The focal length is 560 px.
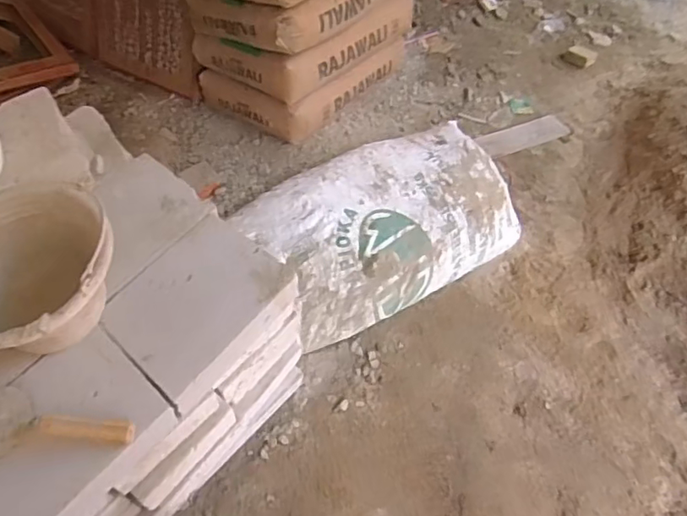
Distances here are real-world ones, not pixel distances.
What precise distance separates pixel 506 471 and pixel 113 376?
2.811 ft

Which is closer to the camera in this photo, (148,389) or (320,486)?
(148,389)

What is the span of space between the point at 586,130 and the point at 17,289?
178.4 cm

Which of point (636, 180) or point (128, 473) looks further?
point (636, 180)

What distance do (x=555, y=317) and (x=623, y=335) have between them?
0.495 ft

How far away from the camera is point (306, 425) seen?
1282mm

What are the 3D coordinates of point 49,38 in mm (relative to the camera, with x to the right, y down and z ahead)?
(-1166, -870, 2081)

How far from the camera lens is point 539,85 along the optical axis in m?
2.164

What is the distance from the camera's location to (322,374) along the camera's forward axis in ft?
4.466

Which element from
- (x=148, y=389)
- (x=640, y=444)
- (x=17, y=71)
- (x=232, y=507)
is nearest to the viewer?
(x=148, y=389)

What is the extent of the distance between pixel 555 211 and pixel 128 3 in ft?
5.048

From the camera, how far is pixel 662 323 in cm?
145.0

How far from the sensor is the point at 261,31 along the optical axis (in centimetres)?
139.0

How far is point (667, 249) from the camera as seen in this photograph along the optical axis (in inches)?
59.41

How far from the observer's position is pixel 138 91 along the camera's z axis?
1.896 metres

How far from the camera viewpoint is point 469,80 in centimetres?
214.8

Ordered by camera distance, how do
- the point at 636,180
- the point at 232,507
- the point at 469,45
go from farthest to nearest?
1. the point at 469,45
2. the point at 636,180
3. the point at 232,507

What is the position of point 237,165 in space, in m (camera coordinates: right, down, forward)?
(-0.326, -0.280, 1.666)

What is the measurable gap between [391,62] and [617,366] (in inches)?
45.86

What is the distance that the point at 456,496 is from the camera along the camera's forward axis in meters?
1.214

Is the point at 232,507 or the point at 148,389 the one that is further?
the point at 232,507

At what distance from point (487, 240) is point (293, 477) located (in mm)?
765

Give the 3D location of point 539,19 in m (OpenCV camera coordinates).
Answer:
(0.817, -1.011, 2.485)
